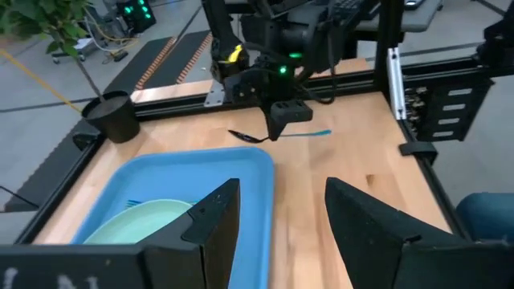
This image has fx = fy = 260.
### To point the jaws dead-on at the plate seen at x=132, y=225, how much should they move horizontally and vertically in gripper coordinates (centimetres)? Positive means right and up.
-23.3, -22.9

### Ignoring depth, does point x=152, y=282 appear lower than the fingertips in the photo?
yes

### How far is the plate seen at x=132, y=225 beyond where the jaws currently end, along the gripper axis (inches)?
11.1

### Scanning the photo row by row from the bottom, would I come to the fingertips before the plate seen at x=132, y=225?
no

